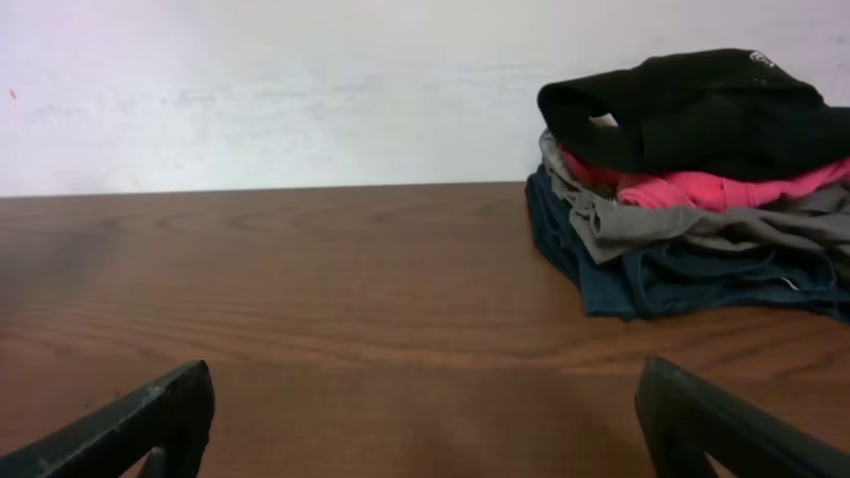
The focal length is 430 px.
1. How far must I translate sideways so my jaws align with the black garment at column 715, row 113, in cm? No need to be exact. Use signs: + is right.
23
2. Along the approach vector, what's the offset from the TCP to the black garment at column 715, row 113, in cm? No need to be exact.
27
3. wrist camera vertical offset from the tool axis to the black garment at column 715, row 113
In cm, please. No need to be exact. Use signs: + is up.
2
